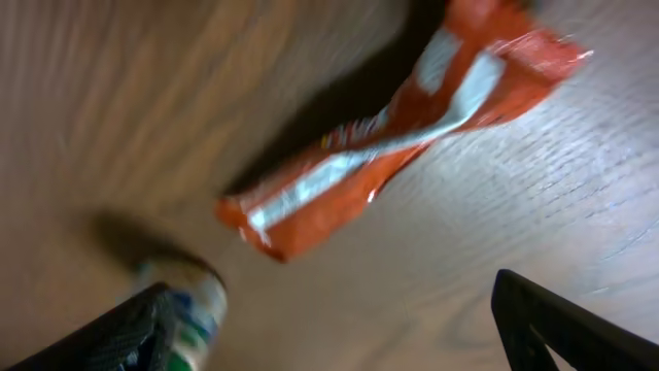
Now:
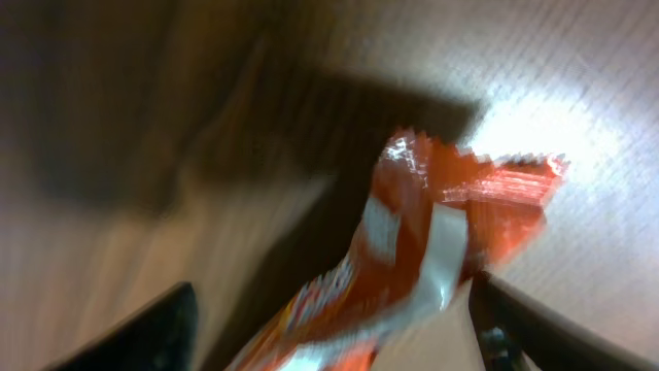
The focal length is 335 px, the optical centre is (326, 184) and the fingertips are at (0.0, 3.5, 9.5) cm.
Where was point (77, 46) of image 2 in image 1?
out of view
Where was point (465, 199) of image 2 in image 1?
[504, 52]
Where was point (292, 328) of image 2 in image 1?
[329, 147]
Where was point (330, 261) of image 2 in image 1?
[369, 111]
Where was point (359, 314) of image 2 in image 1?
[392, 134]
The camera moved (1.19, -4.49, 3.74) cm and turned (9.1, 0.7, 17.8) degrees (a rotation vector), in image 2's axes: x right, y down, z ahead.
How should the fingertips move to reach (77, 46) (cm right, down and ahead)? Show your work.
Match in image 1: out of view, so can't triangulate
Depth by eye ~ 9.1 cm
Right of the camera = (x - centre x) * depth / focal length = (77 - 326) * 9.1 / 335 = -6.8 cm
Down from the camera = (y - centre y) * depth / focal length = (46 - 184) * 9.1 / 335 = -3.7 cm
Offset = (right, down, depth) - fingertips = (-6.8, -3.7, 9.1) - (0.0, 3.5, 9.5) = (-6.8, -7.2, -0.4) cm
Between the fingers? no
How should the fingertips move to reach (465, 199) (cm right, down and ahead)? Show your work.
Match in image 1: (504, 52)
Lens distortion: small
Without the rotation = (504, 52) rotated by (-9.1, -0.7, -17.8) degrees = (451, 67)
Shift in y = 67 - 199 = -132 px
Pixels from centre = 67 - 184 = -117 px
Depth = (focal length * move down - pixels from centre * move ahead) / shift = (335 * (-4.49) - (-117) * 3.74) / (-132) = (-1504.15 - (-437.58)) / (-132) = -1066.57 / (-132) = 8.1 cm
Right of the camera = (x - centre x) * depth / focal length = (465 - 326) * 8.1 / 335 = 3.4 cm
Down from the camera = (y - centre y) * depth / focal length = (199 - 184) * 8.1 / 335 = 0.4 cm
Offset = (right, down, depth) - fingertips = (3.4, 0.4, 8.1) - (0.0, 3.5, 9.5) = (3.4, -3.1, -1.4) cm
Between the fingers? no
